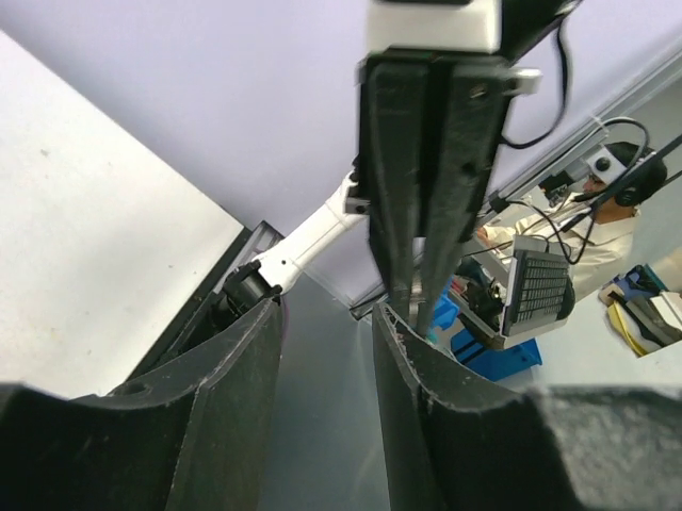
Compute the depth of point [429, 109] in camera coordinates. 18.9 cm
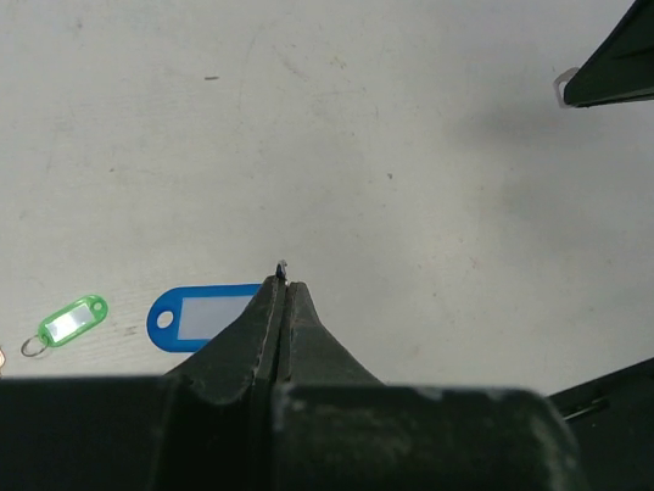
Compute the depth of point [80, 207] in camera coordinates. 35.8 cm
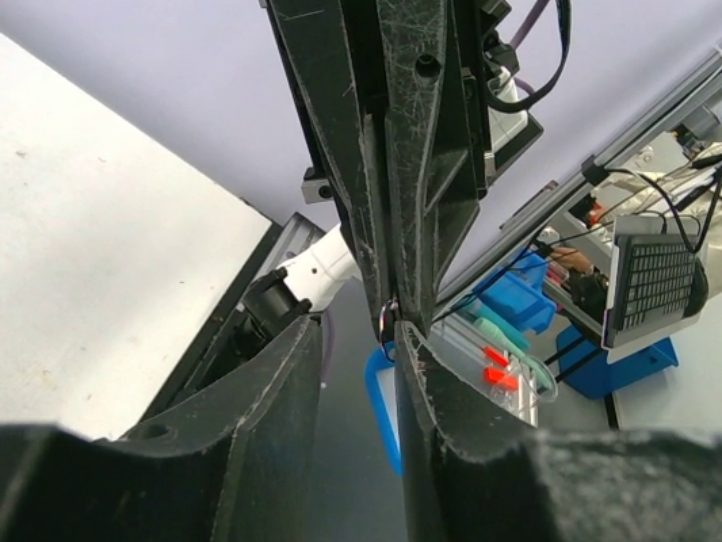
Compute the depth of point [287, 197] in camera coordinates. 92.9 cm
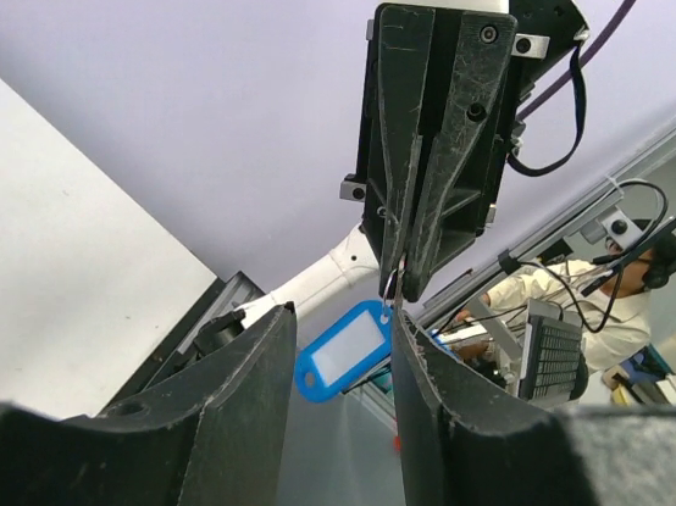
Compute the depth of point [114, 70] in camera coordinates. 81.1 cm
